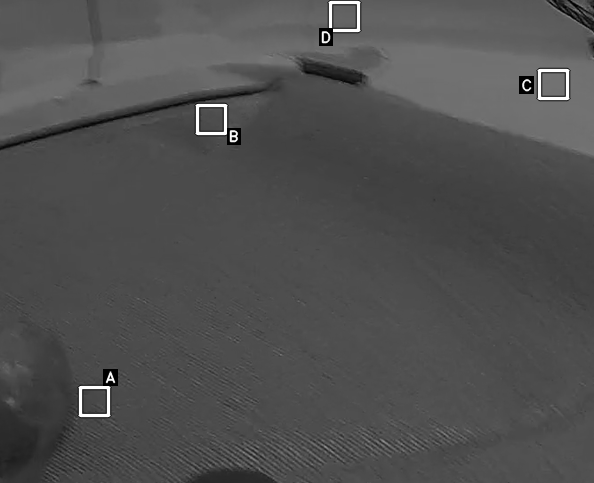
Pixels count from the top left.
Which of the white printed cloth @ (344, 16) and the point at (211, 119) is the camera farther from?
white printed cloth @ (344, 16)
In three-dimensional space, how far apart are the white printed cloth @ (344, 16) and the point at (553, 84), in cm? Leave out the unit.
13.7
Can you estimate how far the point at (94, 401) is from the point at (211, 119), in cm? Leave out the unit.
16.7
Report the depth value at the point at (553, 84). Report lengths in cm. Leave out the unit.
39.4
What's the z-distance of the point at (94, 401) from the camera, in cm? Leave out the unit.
17.8
